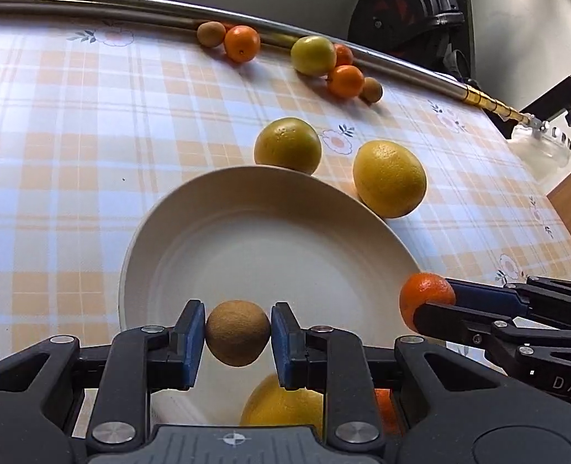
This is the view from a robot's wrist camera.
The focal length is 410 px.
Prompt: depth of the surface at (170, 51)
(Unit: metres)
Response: 0.344 metres

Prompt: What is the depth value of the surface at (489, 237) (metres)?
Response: 0.391 metres

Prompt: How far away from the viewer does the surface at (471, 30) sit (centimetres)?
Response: 101.2 centimetres

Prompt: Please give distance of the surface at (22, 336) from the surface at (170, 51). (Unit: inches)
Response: 11.2 inches

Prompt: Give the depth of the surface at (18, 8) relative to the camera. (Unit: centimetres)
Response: 28.0 centimetres

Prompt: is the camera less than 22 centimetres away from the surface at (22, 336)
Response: Yep

